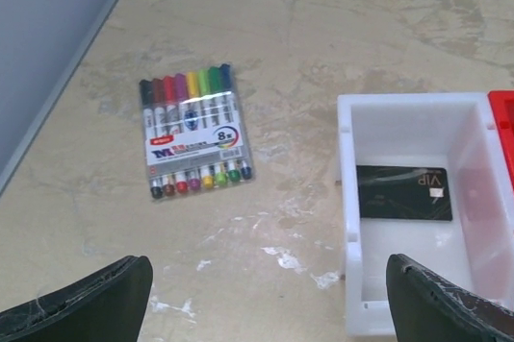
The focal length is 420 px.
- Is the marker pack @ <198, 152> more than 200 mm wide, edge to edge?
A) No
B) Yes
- A)
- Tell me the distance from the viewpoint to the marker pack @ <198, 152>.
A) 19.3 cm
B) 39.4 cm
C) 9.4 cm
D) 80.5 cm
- B)
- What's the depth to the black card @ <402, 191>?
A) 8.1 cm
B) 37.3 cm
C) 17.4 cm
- B)
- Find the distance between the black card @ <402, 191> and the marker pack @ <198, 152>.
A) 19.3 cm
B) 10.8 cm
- A)
